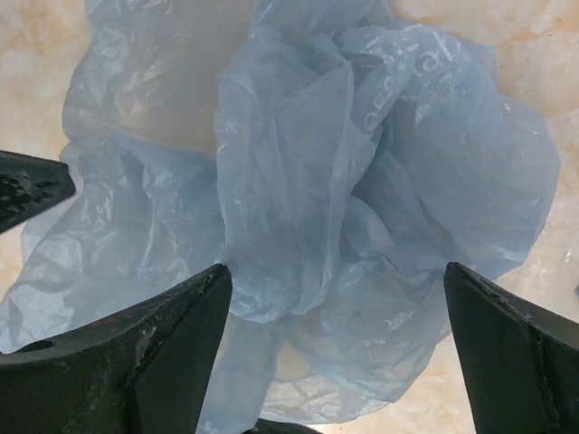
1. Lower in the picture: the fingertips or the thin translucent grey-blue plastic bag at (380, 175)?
The fingertips
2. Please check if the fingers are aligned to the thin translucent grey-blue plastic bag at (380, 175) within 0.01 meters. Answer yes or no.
No
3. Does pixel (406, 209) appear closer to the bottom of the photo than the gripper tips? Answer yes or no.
No
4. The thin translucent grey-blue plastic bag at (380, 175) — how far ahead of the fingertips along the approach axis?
4.4 centimeters
